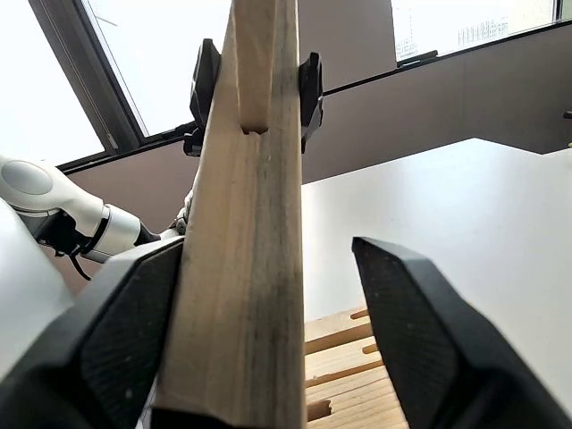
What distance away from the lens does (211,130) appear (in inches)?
4.83

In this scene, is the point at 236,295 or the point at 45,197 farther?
the point at 45,197

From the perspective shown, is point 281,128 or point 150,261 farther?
point 281,128

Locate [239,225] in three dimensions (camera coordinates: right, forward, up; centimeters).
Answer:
(-1.5, 10.0, 0.2)

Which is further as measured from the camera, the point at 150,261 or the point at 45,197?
the point at 45,197

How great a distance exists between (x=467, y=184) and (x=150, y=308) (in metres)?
0.712

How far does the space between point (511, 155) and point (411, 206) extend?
320 mm

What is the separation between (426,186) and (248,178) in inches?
26.05

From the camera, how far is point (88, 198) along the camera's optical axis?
1.232ft

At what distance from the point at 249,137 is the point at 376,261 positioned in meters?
0.075

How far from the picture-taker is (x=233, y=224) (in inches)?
3.95

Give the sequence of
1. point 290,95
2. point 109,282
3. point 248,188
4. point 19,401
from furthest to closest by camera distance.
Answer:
point 290,95
point 248,188
point 109,282
point 19,401

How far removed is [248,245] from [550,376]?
33.6 centimetres

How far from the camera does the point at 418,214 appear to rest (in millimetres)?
557

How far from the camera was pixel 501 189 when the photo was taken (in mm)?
551

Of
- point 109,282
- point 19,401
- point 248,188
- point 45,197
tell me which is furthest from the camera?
point 45,197

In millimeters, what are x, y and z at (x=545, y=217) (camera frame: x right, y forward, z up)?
(434, 441, 20)

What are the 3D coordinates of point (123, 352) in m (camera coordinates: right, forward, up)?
(-0.037, 0.065, -0.029)

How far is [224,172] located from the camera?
11.1 cm

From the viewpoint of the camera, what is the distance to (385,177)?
77.0 cm

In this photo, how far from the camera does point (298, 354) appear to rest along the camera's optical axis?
8.4 centimetres

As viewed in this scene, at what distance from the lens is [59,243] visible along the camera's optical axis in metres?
0.364

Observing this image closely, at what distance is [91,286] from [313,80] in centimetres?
14.9
